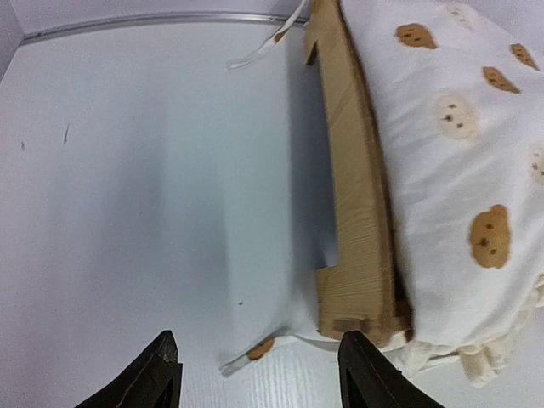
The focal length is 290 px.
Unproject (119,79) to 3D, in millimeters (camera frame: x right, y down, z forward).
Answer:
(-180, -149, 310)

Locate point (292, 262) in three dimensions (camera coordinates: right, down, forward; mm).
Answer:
(27, 59, 266)

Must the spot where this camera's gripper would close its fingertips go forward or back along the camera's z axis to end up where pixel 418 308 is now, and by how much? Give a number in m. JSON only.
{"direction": "forward", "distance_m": 0.056}

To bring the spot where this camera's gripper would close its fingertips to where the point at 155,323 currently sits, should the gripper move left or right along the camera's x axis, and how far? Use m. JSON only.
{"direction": "left", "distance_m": 0.094}

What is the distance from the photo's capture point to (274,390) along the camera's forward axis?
221 mm

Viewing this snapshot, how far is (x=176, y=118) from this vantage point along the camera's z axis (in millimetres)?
301

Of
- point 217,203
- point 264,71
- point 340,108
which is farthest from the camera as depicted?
point 264,71

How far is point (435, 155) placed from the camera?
0.533 ft

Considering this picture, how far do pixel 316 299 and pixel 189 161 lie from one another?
183mm

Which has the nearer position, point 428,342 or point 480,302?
point 480,302

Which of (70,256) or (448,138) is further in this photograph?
(70,256)

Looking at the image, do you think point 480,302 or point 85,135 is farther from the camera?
point 85,135

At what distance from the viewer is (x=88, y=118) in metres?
0.28

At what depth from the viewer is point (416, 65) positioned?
7.14 inches

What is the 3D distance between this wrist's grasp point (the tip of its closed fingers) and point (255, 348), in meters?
0.16

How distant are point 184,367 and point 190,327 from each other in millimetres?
38

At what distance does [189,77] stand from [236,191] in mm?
160

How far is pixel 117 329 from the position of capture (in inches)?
8.58

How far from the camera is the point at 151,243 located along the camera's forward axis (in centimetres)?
25.1

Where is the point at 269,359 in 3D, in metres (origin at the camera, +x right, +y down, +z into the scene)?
(0.005, 0.143, 0.231)

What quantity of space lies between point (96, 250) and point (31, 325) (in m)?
0.11

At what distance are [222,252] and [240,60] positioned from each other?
24.4cm

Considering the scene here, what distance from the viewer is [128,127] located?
28.9cm

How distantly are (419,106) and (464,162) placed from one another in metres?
0.05

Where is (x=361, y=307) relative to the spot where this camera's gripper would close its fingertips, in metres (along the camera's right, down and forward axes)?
(0.066, 0.020, 0.084)

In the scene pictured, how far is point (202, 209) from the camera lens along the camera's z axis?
270 mm

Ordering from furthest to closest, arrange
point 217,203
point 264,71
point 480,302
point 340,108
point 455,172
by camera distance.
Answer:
point 264,71
point 217,203
point 340,108
point 455,172
point 480,302
